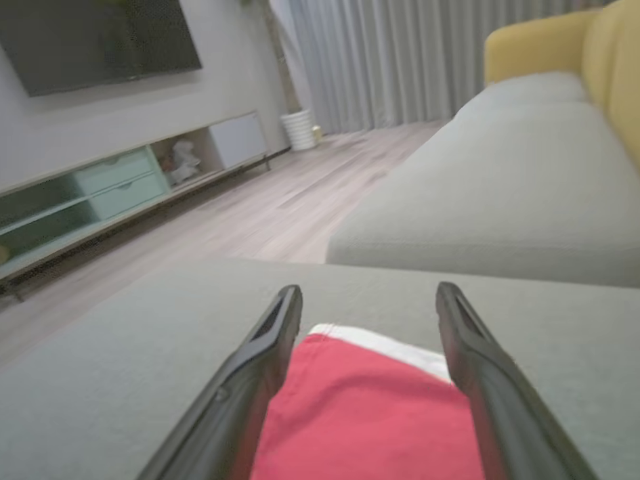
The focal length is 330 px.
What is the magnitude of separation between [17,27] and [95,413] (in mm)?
2435

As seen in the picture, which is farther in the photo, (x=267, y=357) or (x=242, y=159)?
(x=242, y=159)

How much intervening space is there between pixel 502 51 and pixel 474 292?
261.7cm

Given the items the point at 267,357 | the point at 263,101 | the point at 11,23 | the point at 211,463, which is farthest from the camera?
the point at 263,101

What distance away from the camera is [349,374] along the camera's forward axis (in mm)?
205

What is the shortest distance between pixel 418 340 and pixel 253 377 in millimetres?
227

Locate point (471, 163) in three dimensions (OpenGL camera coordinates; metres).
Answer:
(0.329, 0.168, -0.707)

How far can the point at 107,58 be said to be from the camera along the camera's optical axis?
228.0 centimetres

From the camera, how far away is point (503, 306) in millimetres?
292

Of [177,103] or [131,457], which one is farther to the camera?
[177,103]

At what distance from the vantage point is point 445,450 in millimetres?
155

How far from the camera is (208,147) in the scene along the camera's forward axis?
266.9 cm

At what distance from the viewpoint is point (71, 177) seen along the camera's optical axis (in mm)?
1911

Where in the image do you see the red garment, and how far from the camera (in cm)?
[364, 410], 18.8 cm

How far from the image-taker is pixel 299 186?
2368 mm

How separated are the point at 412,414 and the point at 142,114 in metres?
2.833

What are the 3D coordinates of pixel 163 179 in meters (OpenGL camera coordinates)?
(-0.982, 0.376, -2.293)

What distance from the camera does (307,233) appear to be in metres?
1.576
